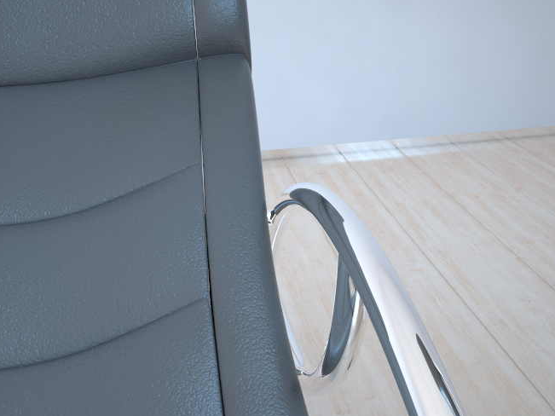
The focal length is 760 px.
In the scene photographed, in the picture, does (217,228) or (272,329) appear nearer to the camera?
(272,329)

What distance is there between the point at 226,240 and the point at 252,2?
2214 mm

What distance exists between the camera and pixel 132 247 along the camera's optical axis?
901mm

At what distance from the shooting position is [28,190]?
983mm

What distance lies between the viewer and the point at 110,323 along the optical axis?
33.8 inches

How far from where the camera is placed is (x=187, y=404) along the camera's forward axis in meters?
0.78

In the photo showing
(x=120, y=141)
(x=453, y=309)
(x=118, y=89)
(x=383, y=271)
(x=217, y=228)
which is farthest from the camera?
(x=453, y=309)

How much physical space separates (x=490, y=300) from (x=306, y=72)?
1460mm

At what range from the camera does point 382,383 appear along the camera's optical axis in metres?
1.59

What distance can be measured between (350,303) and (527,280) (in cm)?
149

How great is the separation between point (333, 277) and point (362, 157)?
1149mm

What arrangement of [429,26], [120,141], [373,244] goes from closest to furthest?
[373,244] → [120,141] → [429,26]

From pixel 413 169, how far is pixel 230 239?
2.15 meters

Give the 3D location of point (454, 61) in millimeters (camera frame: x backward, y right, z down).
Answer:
(-3137, 742, -612)

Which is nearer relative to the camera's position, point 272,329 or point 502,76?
point 272,329

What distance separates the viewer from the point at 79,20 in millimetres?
1119

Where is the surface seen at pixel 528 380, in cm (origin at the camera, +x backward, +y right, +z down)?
(-156, 53, 36)

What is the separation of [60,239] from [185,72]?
1.09 feet

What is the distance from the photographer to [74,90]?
111cm

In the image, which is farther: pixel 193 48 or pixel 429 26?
pixel 429 26

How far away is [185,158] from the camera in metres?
0.98

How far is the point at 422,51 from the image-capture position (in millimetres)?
3102

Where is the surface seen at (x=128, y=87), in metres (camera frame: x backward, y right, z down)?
(-1.11, -0.22, -0.18)
